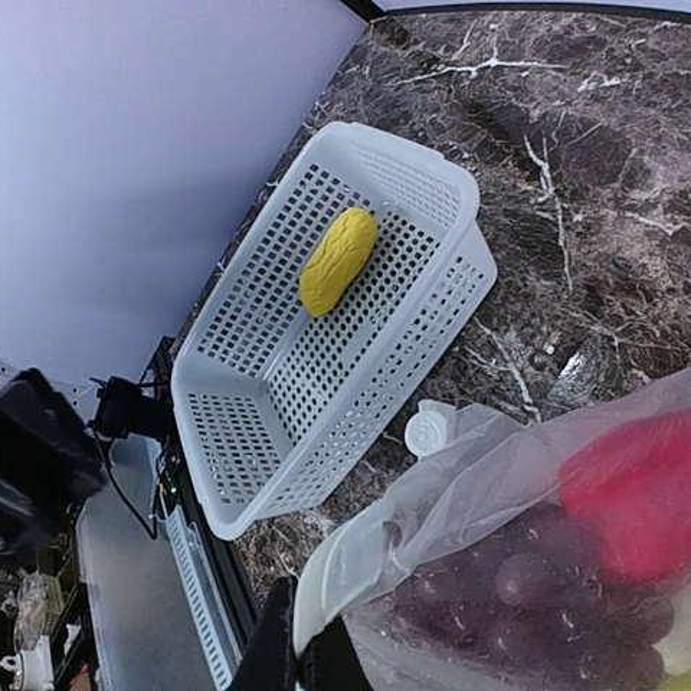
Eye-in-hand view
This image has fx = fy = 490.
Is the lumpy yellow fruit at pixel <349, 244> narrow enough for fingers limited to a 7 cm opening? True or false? true
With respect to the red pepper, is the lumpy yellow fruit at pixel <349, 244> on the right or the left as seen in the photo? left
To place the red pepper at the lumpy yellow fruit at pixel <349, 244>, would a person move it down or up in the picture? up
